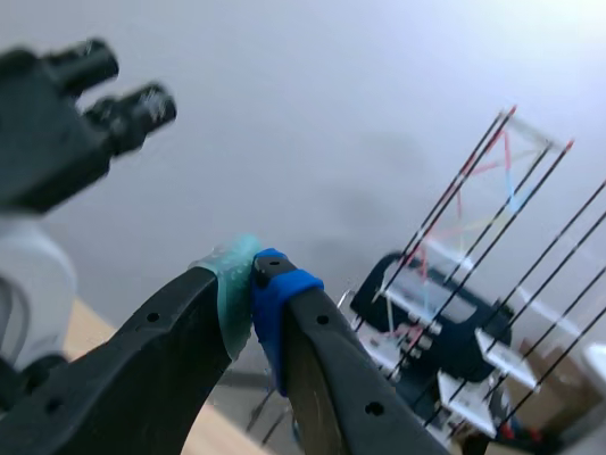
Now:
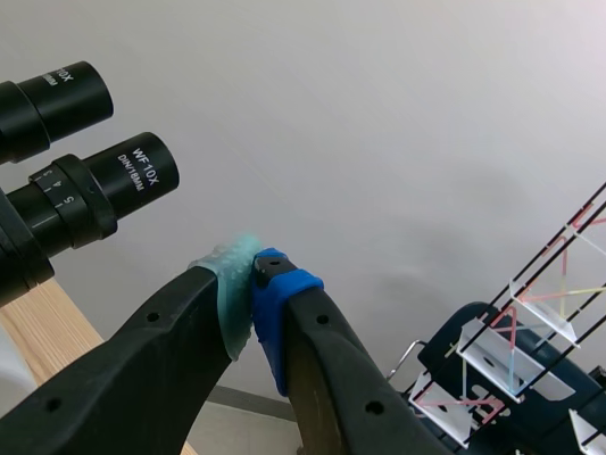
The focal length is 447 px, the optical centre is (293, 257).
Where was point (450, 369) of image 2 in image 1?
[377, 309]
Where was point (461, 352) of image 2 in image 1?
[384, 292]
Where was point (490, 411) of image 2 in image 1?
[412, 339]
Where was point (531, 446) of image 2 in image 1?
[448, 365]
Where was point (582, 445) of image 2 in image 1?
[485, 354]
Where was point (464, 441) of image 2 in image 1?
[395, 367]
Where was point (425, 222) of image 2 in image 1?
[344, 186]
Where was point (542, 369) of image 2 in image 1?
[449, 296]
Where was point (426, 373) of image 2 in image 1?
[358, 317]
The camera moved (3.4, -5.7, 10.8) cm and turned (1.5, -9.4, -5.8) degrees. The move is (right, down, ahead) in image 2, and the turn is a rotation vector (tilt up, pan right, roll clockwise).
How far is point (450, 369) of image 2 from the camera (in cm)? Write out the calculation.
In image 1: (377, 309)
Lens distortion: small
Without the rotation = (377, 309) rotated by (-1.5, 9.4, 5.8) degrees = (450, 336)
Disparity in y = 336 − 369 = -33 px
Pixels from centre = 336 − 257 = 79 px
Depth = (focal length × move down − pixels from centre × move ahead) ÷ disparity = (447 × (-5.7) − 79 × 10.8) ÷ (-33) = (-2547.9 − 853.2) ÷ (-33) = -3401.1 ÷ (-33) = 103.1 cm
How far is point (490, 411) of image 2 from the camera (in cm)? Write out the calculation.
In image 1: (412, 339)
Lens distortion: small
Without the rotation = (412, 339) rotated by (-1.5, 9.4, 5.8) degrees = (485, 373)
Disparity in y = 373 − 411 = -38 px
Pixels from centre = 373 − 257 = 116 px
Depth = (focal length × move down − pixels from centre × move ahead) ÷ disparity = (447 × (-5.7) − 116 × 10.8) ÷ (-38) = (-2547.9 − 1252.8) ÷ (-38) = -3800.7 ÷ (-38) = 100.0 cm
